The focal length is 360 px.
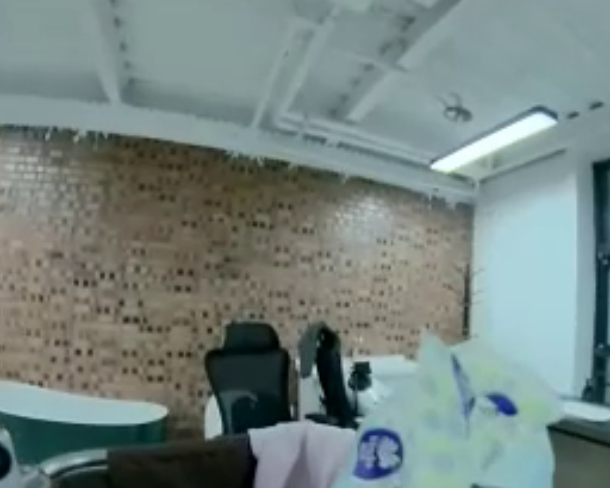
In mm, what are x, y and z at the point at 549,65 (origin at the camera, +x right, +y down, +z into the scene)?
(1492, -1289, 1963)

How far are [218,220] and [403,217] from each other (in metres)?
1.763

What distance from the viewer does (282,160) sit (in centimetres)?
348.5

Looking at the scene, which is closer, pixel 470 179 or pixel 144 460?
pixel 144 460

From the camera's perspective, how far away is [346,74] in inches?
104.92

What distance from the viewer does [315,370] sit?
2543 millimetres

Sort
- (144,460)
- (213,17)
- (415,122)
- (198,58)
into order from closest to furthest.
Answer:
(144,460) < (213,17) < (198,58) < (415,122)

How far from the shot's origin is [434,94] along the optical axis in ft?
8.594

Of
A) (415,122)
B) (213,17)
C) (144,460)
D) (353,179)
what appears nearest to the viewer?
(144,460)

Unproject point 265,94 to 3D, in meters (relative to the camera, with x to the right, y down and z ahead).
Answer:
(-0.296, -0.991, 2.514)

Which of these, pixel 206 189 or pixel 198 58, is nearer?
pixel 198 58

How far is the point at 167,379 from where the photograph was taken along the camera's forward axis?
3118 mm

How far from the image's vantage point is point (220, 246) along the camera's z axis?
3.312m

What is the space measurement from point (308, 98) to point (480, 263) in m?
2.314

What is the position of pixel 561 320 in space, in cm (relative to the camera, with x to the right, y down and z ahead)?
(198.7, 57.5, 231.4)

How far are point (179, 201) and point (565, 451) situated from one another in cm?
334.6

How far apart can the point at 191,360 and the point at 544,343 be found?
3.027 m

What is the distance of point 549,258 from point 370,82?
2.015 m

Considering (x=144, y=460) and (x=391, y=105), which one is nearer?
(x=144, y=460)

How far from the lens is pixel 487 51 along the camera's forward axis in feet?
6.710

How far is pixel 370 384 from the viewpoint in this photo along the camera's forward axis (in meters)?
2.572

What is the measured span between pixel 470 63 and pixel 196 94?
2099mm

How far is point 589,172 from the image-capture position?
2.418 meters
